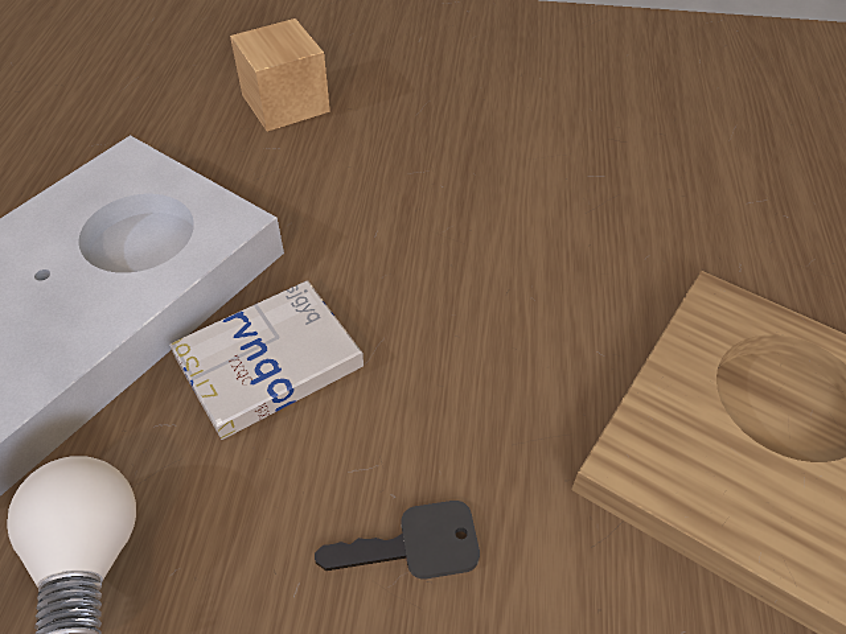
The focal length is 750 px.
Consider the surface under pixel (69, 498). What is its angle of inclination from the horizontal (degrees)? about 19°
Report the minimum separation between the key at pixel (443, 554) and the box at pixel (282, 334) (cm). about 5.4cm
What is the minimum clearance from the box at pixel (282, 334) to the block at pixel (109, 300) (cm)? about 0.5cm
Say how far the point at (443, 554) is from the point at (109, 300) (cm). about 15.2cm
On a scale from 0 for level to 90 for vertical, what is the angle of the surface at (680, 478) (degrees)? about 0°
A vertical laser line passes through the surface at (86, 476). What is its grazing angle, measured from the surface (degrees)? about 58°
